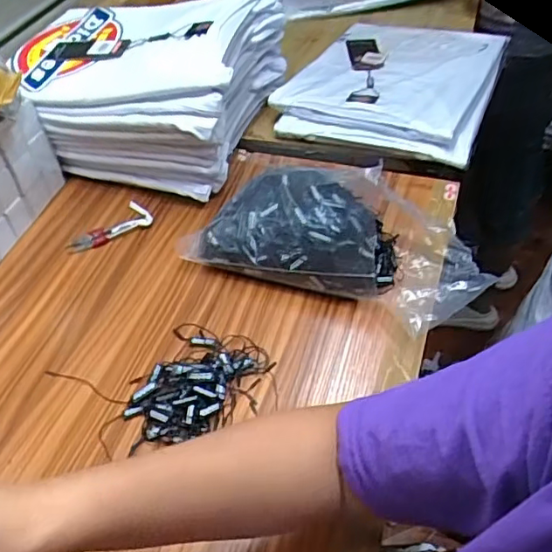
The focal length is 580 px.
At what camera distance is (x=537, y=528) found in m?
0.243

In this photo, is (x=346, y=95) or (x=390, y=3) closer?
(x=346, y=95)

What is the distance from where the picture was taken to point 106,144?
0.724 metres

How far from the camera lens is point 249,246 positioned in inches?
24.56

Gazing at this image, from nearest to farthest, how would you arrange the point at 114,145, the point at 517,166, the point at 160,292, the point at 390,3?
the point at 160,292
the point at 114,145
the point at 390,3
the point at 517,166

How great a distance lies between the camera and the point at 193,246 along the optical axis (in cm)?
65.9

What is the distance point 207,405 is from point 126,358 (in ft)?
0.367

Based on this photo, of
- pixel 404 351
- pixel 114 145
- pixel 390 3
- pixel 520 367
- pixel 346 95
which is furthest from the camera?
pixel 390 3

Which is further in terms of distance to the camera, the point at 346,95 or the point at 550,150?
the point at 550,150

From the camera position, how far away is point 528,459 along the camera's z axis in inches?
10.50

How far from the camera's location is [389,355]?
57.2 centimetres

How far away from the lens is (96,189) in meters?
0.789

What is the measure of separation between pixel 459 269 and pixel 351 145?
248mm

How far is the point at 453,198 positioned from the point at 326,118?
0.203 m

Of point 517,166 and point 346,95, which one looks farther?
point 517,166

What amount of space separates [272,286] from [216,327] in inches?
3.15

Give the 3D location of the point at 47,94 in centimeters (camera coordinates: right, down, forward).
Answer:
(-28.5, -22.6, 71.8)

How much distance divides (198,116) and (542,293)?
2.030 ft

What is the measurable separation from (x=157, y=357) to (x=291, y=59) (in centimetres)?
54.6

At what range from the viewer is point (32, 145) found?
2.377ft

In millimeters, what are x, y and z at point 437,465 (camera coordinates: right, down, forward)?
(88, 103, 314)

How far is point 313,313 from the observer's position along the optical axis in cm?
62.2

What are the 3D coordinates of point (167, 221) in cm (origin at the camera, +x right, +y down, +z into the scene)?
(-13.7, -6.9, 72.8)
